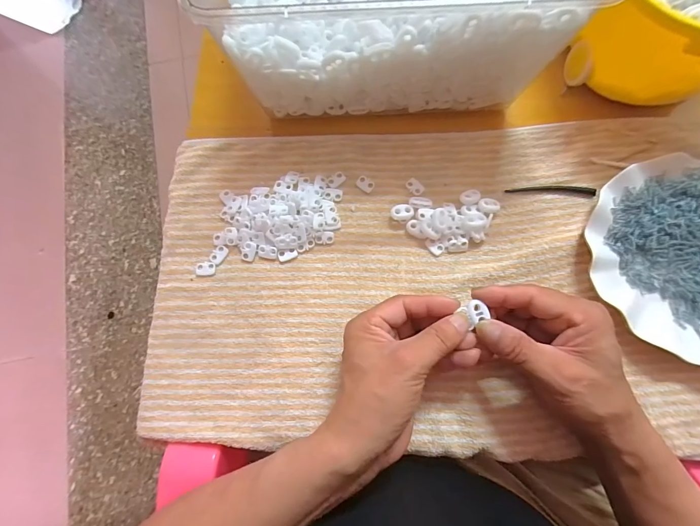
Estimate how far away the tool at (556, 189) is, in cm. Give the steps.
Opposite edges: (506, 189), (597, 192)
Physical size across the line of sight ≈ 8.9 cm
Size in pixels = √((597 - 506)² + (192 - 189)²) = 91 px
Focal length ≈ 340 px
Distance from the camera = focal length × physical size / size in pixels = 340 × 8.9 / 91 = 33.3 cm
